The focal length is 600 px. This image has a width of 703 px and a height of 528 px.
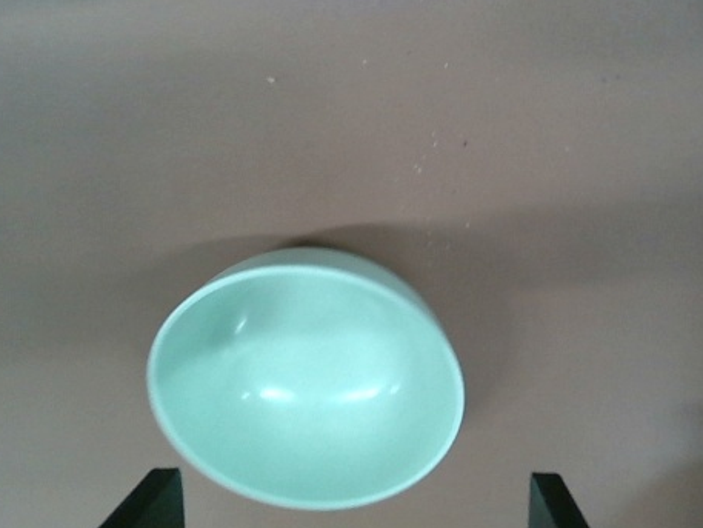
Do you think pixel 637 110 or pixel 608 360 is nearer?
pixel 637 110

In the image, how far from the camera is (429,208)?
0.271 metres

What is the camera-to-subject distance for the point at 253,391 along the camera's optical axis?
1.016 ft

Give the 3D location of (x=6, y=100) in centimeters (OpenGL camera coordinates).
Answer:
(-14.5, 6.9, -26.4)

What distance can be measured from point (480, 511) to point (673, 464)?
0.392ft

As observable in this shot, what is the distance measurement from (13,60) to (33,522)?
29.9cm

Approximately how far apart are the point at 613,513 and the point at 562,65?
27.9cm

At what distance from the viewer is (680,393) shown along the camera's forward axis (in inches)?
12.19

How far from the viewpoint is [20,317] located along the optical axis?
319 mm

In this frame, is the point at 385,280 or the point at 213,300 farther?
the point at 213,300

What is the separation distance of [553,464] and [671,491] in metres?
0.079

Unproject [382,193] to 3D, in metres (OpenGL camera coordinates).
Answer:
(0.014, 0.032, -0.269)

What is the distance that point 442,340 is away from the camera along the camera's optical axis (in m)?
0.239

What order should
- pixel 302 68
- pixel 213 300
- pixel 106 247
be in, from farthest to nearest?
pixel 106 247 > pixel 213 300 > pixel 302 68

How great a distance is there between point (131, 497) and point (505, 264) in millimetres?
197

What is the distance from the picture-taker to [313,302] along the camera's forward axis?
292mm

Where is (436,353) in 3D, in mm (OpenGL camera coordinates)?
(38, -40, -262)

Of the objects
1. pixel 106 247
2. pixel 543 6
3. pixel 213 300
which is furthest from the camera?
pixel 106 247

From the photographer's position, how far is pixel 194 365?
0.286 meters

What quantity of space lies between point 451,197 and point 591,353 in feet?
0.381

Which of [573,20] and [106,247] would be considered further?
[106,247]

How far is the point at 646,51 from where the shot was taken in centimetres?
22.9

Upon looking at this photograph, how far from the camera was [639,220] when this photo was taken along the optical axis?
10.40 inches
